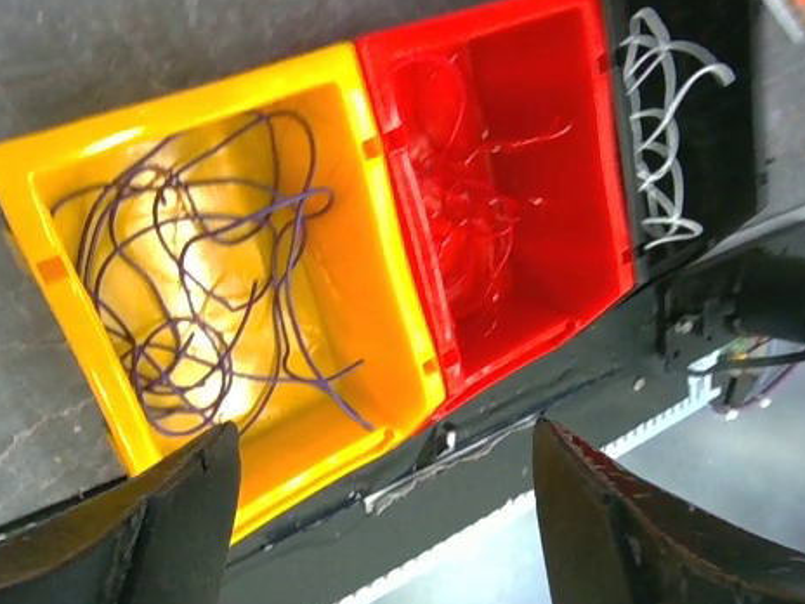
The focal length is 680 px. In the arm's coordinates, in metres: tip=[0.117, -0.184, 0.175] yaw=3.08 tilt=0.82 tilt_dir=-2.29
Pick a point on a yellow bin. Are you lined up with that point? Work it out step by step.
Yellow bin: at (354, 287)
Where the gripper would land if it went straight down: (168, 319)
Offset right in the picture ≈ 0.065 m
Offset up in the picture ≈ 0.013 m
Picture right, in the arm's axes = (cos(yaw), sin(yaw)) = (cos(3.08), sin(3.08)) = (-0.998, 0.062)
Picture up, in the arm's axes = (-sin(yaw), cos(yaw)) = (-0.062, -0.998)
Move = offset right × picture right + offset up × picture up = 0.065 × (-0.998, 0.062) + 0.013 × (-0.062, -0.998) = (-0.066, -0.009) m
Goal = tip + move = (0.117, -0.184) + (-0.066, -0.009) = (0.051, -0.193) m
Length of the move = √((-0.066)² + (-0.009)²) = 0.067 m
Lined up (within 0.02 m)? 0.067 ≥ 0.02, so no
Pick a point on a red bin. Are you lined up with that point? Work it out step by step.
Red bin: at (493, 105)
Where the gripper would land if it went straight down: (168, 319)
Offset right in the picture ≈ 0.163 m
Offset up in the picture ≈ 0.092 m
Picture right, in the arm's axes = (cos(yaw), sin(yaw)) = (cos(3.08), sin(3.08)) = (-0.998, 0.062)
Picture up, in the arm's axes = (-sin(yaw), cos(yaw)) = (-0.062, -0.998)
Move = offset right × picture right + offset up × picture up = 0.163 × (-0.998, 0.062) + 0.092 × (-0.062, -0.998) = (-0.168, -0.082) m
Goal = tip + move = (0.117, -0.184) + (-0.168, -0.082) = (-0.051, -0.266) m
Length of the move = √((-0.168)² + (-0.082)²) = 0.187 m
Lined up (within 0.02 m)? 0.187 ≥ 0.02, so no
